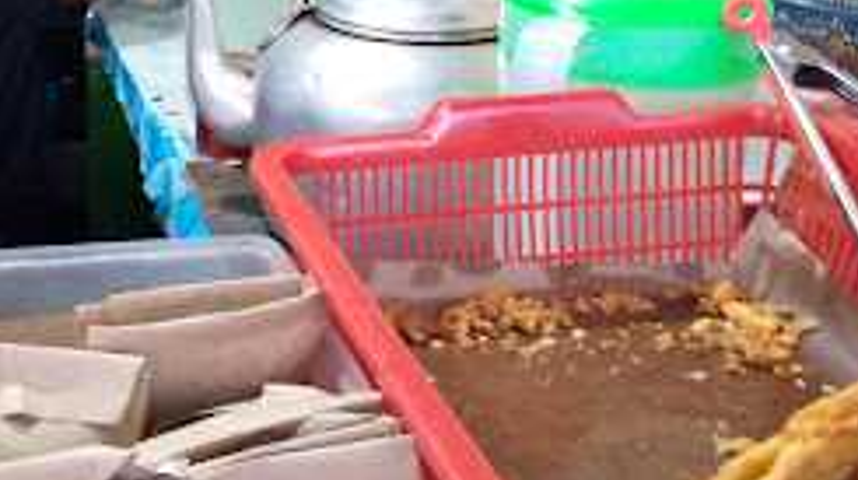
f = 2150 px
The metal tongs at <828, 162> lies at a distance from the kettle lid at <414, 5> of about 27.4 cm.
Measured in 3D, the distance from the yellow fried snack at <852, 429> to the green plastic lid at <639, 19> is 33.7 cm.
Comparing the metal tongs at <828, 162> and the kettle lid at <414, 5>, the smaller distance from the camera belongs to the metal tongs.
